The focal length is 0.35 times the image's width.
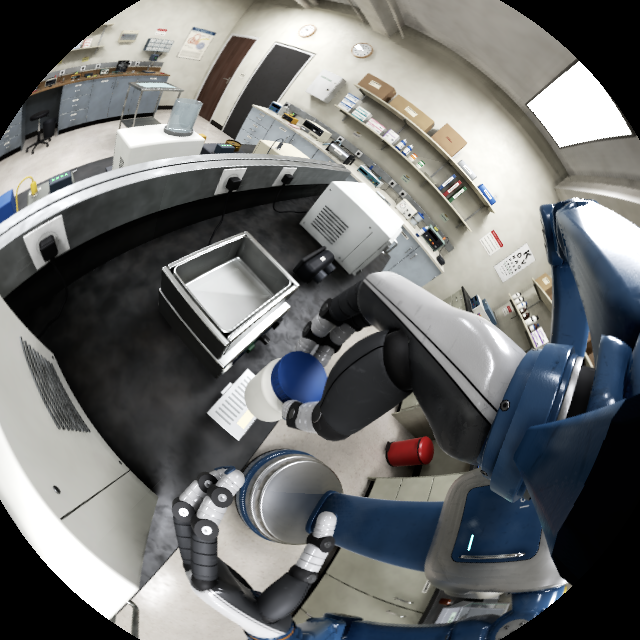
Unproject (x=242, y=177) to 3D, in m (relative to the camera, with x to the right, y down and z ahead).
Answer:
(-0.221, -0.407, 0.514)

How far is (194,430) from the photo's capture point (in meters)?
0.336

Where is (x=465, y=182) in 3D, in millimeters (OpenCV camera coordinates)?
(1789, -1690, 1933)

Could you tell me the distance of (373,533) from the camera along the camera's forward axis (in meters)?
0.541

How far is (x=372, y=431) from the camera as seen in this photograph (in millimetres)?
1709

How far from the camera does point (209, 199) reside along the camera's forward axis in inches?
20.34

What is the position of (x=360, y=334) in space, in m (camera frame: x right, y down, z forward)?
(0.411, 0.147, 2.217)

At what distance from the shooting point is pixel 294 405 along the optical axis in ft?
0.585

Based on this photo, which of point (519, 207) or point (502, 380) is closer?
point (502, 380)

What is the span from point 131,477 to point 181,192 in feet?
1.911

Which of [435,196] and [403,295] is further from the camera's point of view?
[435,196]

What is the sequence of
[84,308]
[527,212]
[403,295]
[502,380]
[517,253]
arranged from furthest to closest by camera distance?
[517,253] > [527,212] > [84,308] > [403,295] > [502,380]

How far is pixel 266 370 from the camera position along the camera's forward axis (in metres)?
0.241

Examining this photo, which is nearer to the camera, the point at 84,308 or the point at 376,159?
the point at 84,308

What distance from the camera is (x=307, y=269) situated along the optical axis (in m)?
0.659

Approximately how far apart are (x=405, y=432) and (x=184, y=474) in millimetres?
2167

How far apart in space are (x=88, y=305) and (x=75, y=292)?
57 mm

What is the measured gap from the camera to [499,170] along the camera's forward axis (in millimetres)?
1601

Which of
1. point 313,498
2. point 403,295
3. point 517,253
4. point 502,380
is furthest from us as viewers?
point 517,253

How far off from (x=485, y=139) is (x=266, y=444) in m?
3.747

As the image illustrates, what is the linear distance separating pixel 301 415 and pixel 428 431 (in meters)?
2.249

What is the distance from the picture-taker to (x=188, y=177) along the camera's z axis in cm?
36.4

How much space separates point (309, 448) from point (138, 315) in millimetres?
1356
